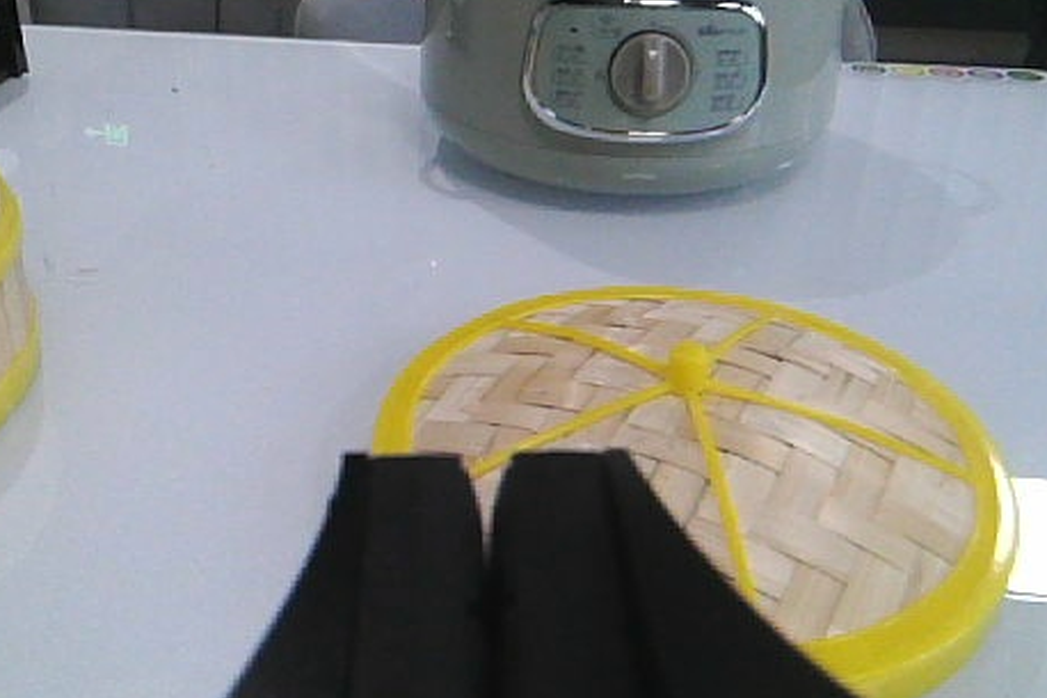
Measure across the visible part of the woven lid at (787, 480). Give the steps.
True size ≈ 21.3 cm
Edges: (467, 325), (1004, 585)
Apparent size = √((1004 − 467)² + (585 − 325)²) = 597 px
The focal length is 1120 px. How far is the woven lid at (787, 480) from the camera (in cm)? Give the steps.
Distance from the camera = focal length × true size / apparent size = 1120 × 21.3 / 597 = 40.0 cm
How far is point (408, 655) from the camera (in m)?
0.083
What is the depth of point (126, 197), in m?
0.618
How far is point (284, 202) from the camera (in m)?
0.616
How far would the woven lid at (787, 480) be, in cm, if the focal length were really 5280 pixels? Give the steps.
Distance from the camera = focal length × true size / apparent size = 5280 × 21.3 / 597 = 188.4 cm
